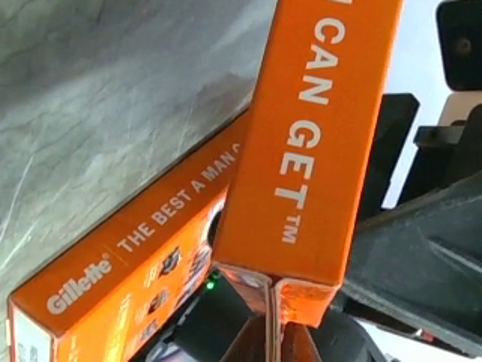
| range to the orange pack at (284, 236) from gripper tips | 5.0 cm |
